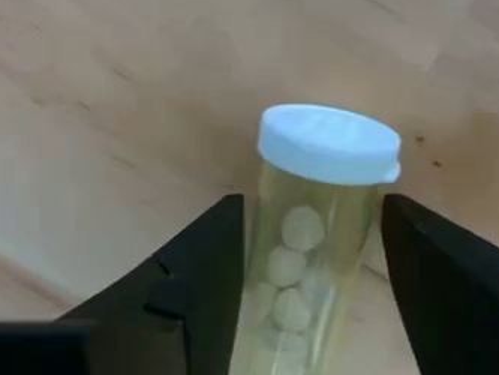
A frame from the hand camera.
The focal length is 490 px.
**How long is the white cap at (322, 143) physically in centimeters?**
2.9

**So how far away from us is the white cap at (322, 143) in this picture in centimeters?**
9.3

